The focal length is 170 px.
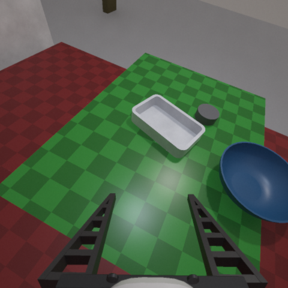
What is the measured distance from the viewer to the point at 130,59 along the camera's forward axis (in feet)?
6.139

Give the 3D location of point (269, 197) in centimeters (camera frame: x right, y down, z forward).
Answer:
(24.6, 10.4, 31.7)

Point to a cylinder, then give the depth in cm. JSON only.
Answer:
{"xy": [206, 114], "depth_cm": 40.8}

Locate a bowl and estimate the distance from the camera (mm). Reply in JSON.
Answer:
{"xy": [261, 183], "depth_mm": 335}

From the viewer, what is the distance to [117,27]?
2299mm

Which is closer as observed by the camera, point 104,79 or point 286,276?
point 286,276

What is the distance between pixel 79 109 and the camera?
401 mm

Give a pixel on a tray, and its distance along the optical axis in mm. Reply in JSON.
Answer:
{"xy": [168, 125], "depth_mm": 401}

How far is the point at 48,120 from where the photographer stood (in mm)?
373

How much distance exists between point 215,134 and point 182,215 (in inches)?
8.66

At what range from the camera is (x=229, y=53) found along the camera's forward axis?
2275mm

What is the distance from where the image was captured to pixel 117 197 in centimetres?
29.3

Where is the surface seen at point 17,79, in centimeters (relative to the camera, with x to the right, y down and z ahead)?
(-32.4, -16.8, 43.8)

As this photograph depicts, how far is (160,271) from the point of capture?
0.239 meters

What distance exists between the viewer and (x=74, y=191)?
0.290 m

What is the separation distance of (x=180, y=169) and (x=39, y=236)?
0.260 metres

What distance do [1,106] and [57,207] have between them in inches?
10.93

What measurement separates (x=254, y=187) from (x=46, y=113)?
1.552 ft

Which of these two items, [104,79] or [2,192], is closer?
[2,192]
